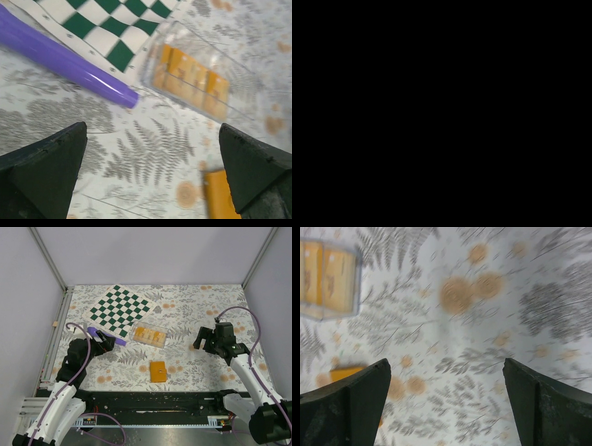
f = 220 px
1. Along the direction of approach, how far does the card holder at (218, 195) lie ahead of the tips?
Along where the gripper points, the separation between its tips and the card holder at (218, 195) is 2.8 cm.
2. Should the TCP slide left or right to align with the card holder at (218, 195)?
Horizontally, the card holder at (218, 195) is offset from the gripper to the right.
